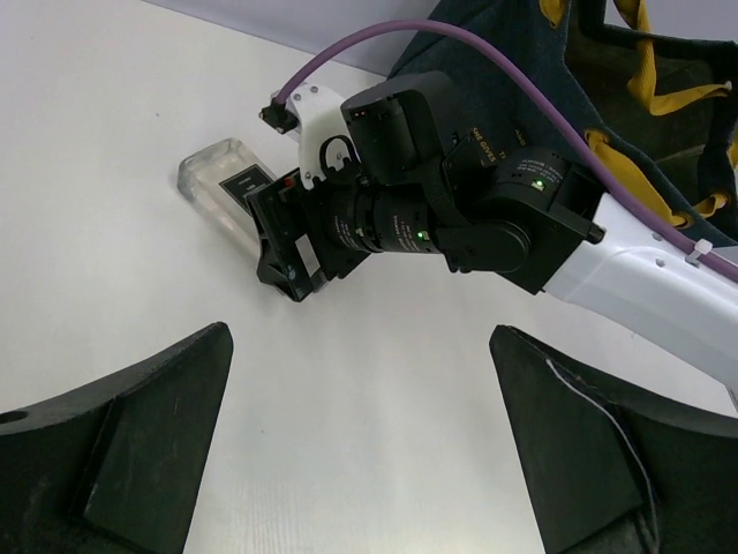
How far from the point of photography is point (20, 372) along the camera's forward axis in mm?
334

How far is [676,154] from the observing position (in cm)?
52.0

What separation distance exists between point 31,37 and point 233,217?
1.003 ft

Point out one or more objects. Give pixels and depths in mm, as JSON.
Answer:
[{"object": "bottle", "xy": [225, 186], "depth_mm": 430}, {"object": "bag", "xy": [533, 125], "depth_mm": 508}]

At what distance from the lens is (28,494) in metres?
0.061

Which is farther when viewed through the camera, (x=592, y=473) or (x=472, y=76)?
(x=472, y=76)

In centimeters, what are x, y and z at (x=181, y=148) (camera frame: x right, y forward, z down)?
(-20.4, 48.1, -14.3)

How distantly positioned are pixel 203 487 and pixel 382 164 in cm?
28.0

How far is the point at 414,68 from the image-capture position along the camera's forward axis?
1.914 ft

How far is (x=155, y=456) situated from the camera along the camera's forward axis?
9.6 centimetres

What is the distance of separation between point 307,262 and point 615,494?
32.9 centimetres

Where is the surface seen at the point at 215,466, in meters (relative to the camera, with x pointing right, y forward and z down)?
(-0.125, 0.358, 0.149)

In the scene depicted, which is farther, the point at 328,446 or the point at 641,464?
the point at 328,446

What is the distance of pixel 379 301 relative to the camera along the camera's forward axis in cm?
49.6

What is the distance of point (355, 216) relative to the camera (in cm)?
34.1

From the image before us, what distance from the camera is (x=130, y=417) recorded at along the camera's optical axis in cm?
8.7

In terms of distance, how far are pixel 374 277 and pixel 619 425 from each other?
0.434 m

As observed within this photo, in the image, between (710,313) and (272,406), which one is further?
(272,406)
